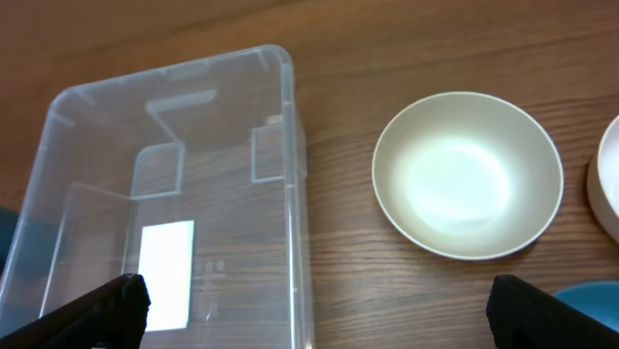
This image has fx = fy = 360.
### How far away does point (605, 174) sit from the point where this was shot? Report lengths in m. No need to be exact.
0.36

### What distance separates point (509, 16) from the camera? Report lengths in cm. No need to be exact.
46

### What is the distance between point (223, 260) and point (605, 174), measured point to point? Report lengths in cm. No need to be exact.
42

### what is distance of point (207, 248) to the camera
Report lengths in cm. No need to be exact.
44

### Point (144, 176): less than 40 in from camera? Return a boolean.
true

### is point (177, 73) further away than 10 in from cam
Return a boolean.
true

